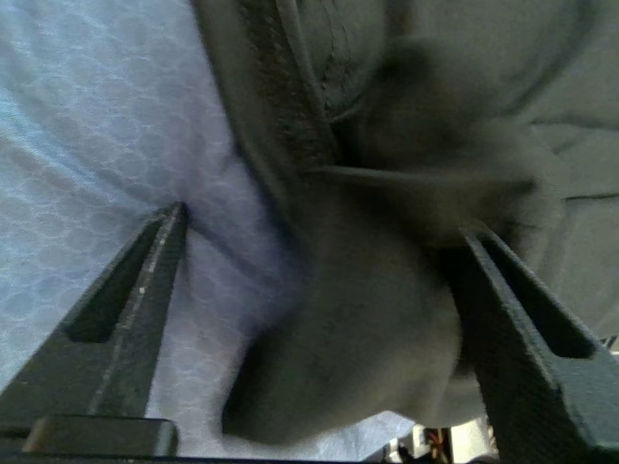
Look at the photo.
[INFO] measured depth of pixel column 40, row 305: 10.6cm.
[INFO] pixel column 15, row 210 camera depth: 10.1cm.
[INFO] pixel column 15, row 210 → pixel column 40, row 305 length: 2.6cm.
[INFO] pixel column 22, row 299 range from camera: 10.5cm.
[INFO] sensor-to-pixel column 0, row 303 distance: 10.4cm.
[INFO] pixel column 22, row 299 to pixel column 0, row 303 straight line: 0.5cm.
